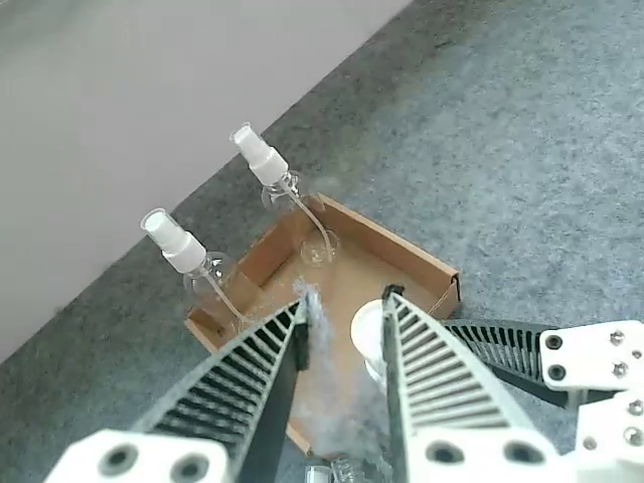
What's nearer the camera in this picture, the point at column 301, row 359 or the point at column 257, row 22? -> the point at column 301, row 359
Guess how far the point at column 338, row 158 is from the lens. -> 465 mm
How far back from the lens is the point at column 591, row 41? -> 443 mm
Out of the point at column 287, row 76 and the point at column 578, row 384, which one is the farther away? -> the point at column 287, row 76
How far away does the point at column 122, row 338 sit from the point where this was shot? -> 426 mm
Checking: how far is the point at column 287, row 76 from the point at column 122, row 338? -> 328 mm
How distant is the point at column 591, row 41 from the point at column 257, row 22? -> 331 mm
